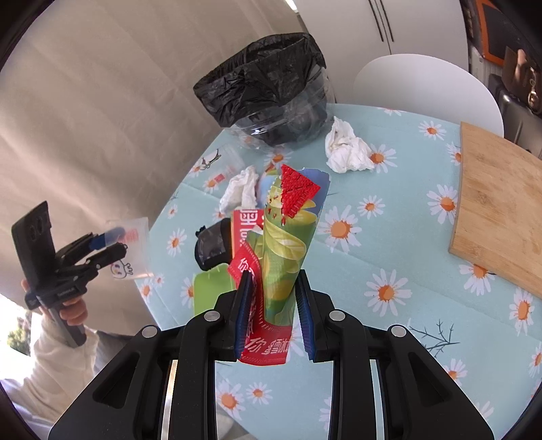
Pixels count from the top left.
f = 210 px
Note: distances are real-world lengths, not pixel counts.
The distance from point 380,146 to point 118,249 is 40.0 centimetres.
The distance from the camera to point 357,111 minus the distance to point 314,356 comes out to 28.8 centimetres.
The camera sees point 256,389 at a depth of 20.9 centimetres.
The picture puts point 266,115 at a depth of 28.8 centimetres.
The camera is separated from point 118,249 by 19.1 centimetres.
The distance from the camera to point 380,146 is 29.3 centimetres.
